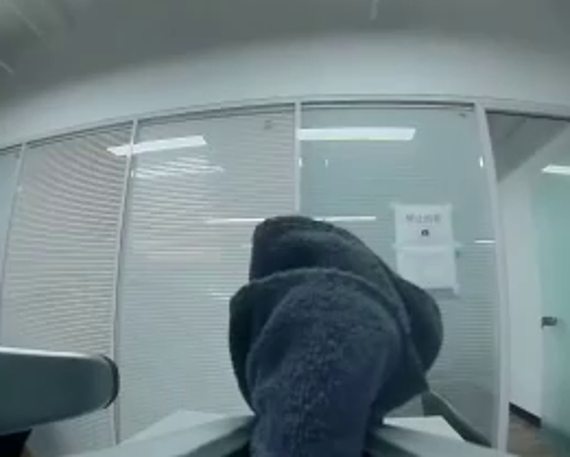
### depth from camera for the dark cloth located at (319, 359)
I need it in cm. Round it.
9

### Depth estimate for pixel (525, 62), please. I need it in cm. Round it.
195

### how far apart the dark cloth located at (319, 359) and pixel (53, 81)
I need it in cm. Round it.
344

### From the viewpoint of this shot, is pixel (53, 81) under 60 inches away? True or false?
False.

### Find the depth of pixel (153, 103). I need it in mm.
2230

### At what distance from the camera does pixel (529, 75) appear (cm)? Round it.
192

